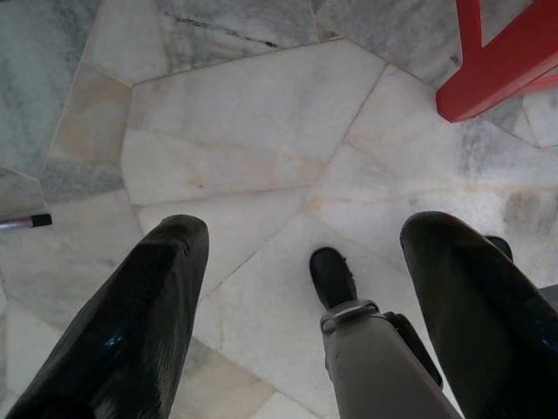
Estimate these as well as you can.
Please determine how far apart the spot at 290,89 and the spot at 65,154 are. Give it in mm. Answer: 456 mm.
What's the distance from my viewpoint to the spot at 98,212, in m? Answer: 0.686 m.
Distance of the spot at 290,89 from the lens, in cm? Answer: 65.3 cm.
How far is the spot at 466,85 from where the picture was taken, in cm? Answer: 54.6 cm.
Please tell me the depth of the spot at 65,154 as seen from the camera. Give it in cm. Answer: 68.7 cm.
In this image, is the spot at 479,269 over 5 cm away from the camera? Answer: Yes.
